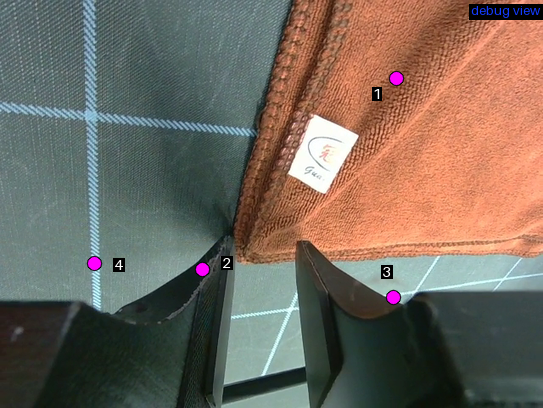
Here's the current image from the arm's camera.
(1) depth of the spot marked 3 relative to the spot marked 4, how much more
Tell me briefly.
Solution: Just about 10.6 cm.
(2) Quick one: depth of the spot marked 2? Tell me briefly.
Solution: 10.5 cm.
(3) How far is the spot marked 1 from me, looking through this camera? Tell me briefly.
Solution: It's roughly 12.2 cm from the lens.
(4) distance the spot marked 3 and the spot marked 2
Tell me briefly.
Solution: Roughly 17.9 cm.
